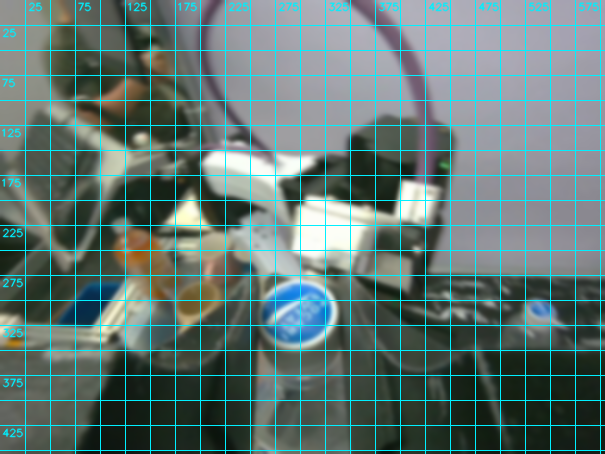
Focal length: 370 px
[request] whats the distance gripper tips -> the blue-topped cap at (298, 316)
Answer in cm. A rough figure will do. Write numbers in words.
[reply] three centimetres
